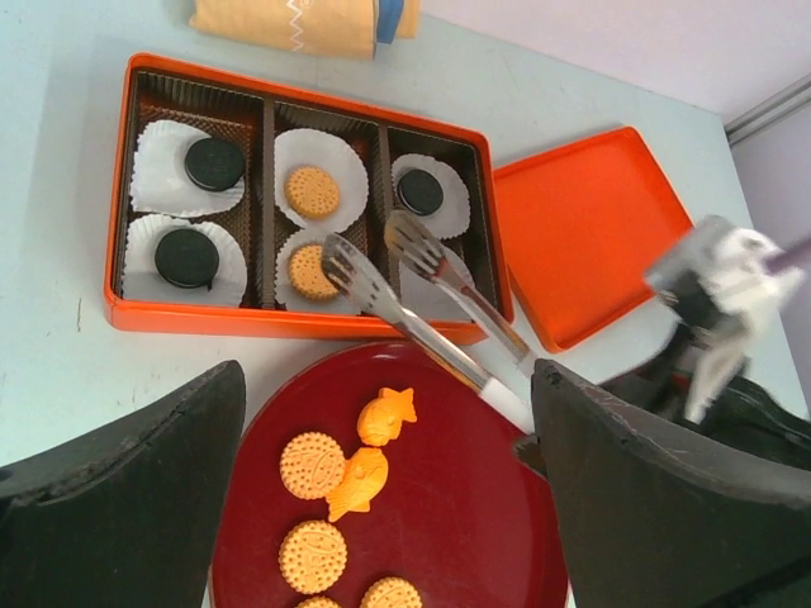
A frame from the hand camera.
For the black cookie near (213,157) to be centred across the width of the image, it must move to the right.
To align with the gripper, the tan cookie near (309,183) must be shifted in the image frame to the right.
